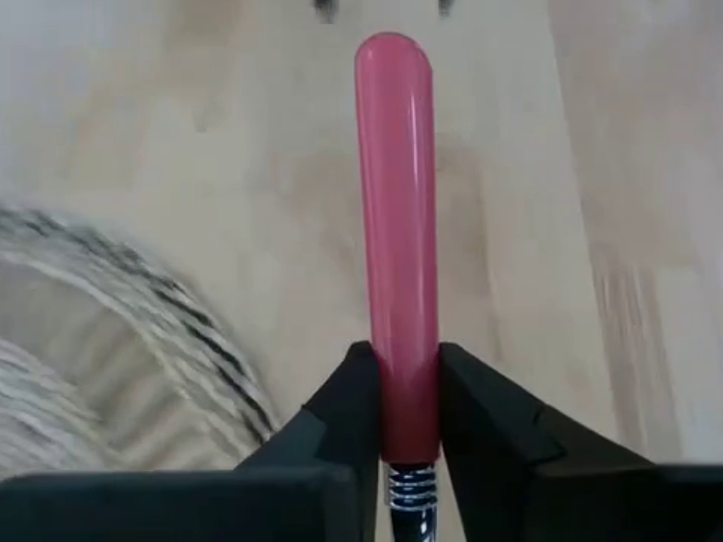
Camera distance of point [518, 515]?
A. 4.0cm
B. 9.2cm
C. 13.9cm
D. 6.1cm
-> D
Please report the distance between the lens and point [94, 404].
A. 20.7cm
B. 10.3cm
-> A
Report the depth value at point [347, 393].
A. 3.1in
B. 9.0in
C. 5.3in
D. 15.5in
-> A
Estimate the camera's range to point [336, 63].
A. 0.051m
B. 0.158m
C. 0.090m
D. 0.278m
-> D
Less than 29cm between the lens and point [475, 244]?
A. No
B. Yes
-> B
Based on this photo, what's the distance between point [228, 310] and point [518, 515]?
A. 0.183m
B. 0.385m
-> A
